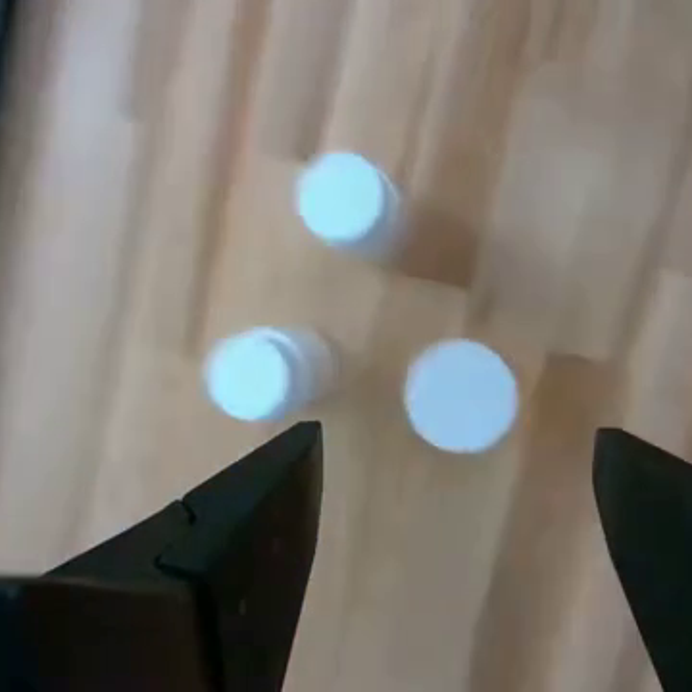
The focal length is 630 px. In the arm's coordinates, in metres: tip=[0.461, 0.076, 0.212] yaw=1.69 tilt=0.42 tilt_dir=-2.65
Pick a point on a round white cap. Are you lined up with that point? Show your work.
Round white cap: pixel (460, 391)
Going straight down, the gripper lands at: (497, 415)
Offset right in the picture ≈ -0.015 m
Offset up in the picture ≈ 0.010 m
Picture right, in the arm's axes = (cos(yaw), sin(yaw)) = (cos(1.69), sin(1.69)) = (-0.119, 0.993)
Picture up, in the arm's axes = (-sin(yaw), cos(yaw)) = (-0.993, -0.119)
Move = offset right × picture right + offset up × picture up = -0.015 × (-0.119, 0.993) + 0.010 × (-0.993, -0.119) = (-0.008, -0.016) m
Goal = tip + move = (0.461, 0.076) + (-0.008, -0.016) = (0.453, 0.060) m
Distance to move = √((-0.008)² + (-0.016)²) = 0.018 m
Lined up (within 0.02 m)? 0.018 < 0.02, so yes
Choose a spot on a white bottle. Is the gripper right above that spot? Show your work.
White bottle: pixel (273, 366)
Going straight down, the gripper lands at: (497, 415)
Offset right in the picture ≈ -0.089 m
Offset up in the picture ≈ 0.020 m
Picture right, in the arm's axes = (cos(yaw), sin(yaw)) = (cos(1.69), sin(1.69)) = (-0.119, 0.993)
Picture up, in the arm's axes = (-sin(yaw), cos(yaw)) = (-0.993, -0.119)
Move = offset right × picture right + offset up × picture up = -0.089 × (-0.119, 0.993) + 0.020 × (-0.993, -0.119) = (-0.009, -0.091) m
Goal = tip + move = (0.461, 0.076) + (-0.009, -0.091) = (0.452, -0.015) m
Distance to move = √((-0.009)² + (-0.091)²) = 0.091 m
Lined up (within 0.02 m)? 0.091 ≥ 0.02, so no
